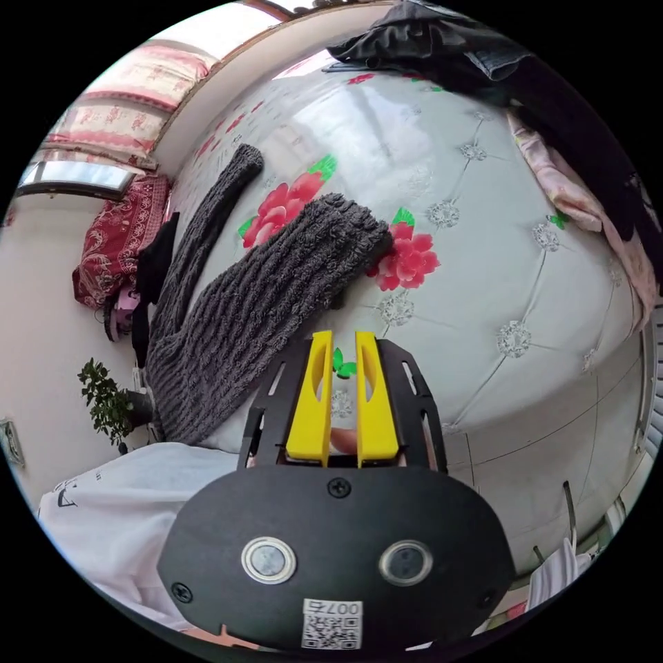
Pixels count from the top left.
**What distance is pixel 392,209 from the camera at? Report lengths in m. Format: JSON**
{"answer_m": 0.169}

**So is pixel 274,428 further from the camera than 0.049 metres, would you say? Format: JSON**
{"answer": true}

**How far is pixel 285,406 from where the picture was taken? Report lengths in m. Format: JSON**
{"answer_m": 0.075}

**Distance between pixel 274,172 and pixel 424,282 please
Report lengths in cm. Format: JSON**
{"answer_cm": 33.1}

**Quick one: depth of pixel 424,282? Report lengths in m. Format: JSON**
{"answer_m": 0.157}

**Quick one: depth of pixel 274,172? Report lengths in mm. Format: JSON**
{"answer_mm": 265}

